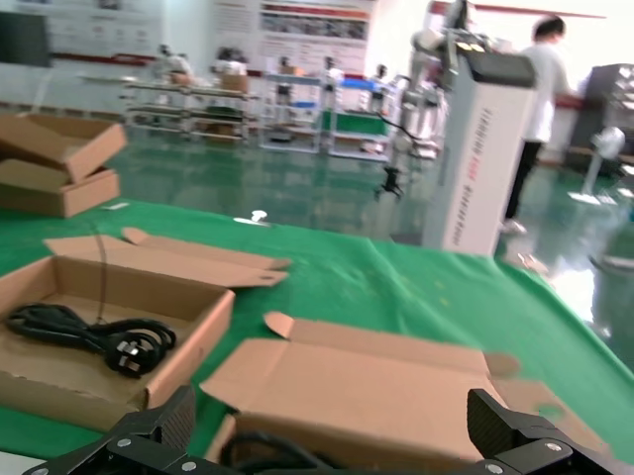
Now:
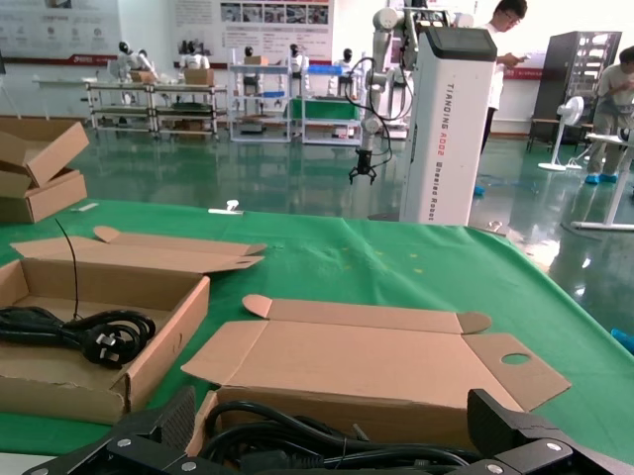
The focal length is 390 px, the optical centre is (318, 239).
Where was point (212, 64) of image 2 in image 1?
[247, 71]
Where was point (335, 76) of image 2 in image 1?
[367, 91]
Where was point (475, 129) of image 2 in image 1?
[508, 156]
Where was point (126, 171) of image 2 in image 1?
[155, 169]
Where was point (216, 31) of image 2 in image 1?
[254, 39]
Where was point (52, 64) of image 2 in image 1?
[96, 62]
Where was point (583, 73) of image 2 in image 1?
[621, 104]
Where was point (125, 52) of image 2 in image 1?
[165, 55]
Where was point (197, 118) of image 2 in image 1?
[228, 122]
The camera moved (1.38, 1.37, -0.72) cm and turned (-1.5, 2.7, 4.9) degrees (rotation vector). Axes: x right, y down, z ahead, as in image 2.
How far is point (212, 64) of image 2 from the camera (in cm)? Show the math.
In image 1: (247, 71)
Lens distortion: small
Corrected for the turn = (247, 71) rotated by (1.5, -2.7, -4.9) degrees = (212, 65)
Shift in y = 65 - 64 = 1 px, too small to triangulate
Estimated depth ≈ 552.7 cm
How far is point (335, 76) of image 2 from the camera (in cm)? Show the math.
In image 1: (367, 91)
Lens distortion: small
Corrected for the turn = (367, 91) rotated by (1.5, -2.7, -4.9) degrees = (336, 77)
Shift in x = 336 - 335 = 1 px, too small to triangulate
Estimated depth ≈ 479.0 cm
